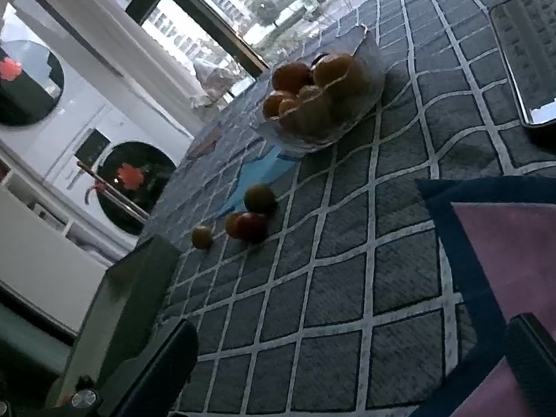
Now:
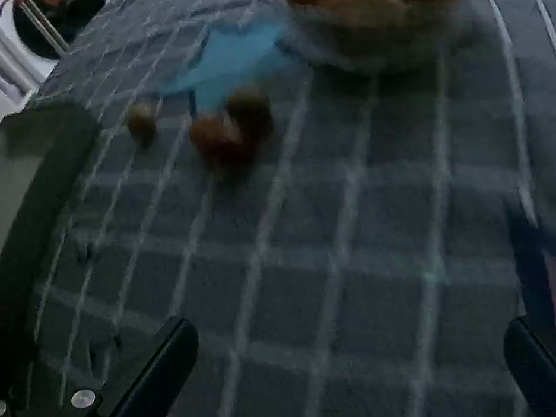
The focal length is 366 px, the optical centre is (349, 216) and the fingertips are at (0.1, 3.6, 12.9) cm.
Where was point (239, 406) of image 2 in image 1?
[253, 389]
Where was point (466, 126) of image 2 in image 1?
[391, 145]
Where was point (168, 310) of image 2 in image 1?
[219, 342]
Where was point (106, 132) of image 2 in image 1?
[183, 255]
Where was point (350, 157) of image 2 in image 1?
[320, 203]
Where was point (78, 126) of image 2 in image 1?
[160, 253]
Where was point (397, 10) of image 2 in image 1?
[318, 94]
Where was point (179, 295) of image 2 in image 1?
[225, 330]
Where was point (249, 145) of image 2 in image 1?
[261, 223]
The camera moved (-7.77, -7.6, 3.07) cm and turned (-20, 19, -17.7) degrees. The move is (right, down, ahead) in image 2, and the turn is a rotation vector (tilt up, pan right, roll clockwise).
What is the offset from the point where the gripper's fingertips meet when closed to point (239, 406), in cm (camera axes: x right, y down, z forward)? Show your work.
Same point in image 1: (253, 389)
Lens distortion: large, but it mostly cancels out here
Without the rotation = (253, 389) rotated by (20, -19, 17.7) degrees = (87, 208)
Parallax in y = 208 - 406 = -198 px
Pixels from centre = 208 - 216 = -8 px
Depth = (focal length * move down - pixels from centre * move ahead) / parallax = (366 * (-7.6) - (-8) * 3.07) / (-198) = (-2781.6 - (-24.56)) / (-198) = -2757.04 / (-198) = 13.9 cm
Right of the camera ≈ -4.8 cm
Down from the camera ≈ 8.3 cm
From the fingertips = (right, down, depth) - fingertips = (-4.8, 8.3, 13.9) - (0.1, 3.6, 12.9) = (-4.9, 4.7, 1.0) cm
Between the fingers? no
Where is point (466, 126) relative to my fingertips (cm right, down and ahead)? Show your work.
Same point in image 1: (391, 145)
Lens distortion: small
Without the rotation = (391, 145) rotated by (20, -19, 17.7) degrees = (311, -4)
Parallax in x = 311 - 466 = -155 px
Pixels from centre = 311 - 349 = -38 px
Depth = (focal length * move right - pixels from centre * move ahead) / parallax = (366 * (-7.77) - (-38) * 3.07) / (-155) = (-2843.82 - (-116.66)) / (-155) = -2727.16 / (-155) = 17.6 cm
Right of the camera ≈ 6.0 cm
Down from the camera ≈ -4.6 cm
From the fingertips = (right, down, depth) - fingertips = (6.0, -4.6, 17.6) - (0.1, 3.6, 12.9) = (5.9, -8.2, 4.7) cm
Between the fingers? no
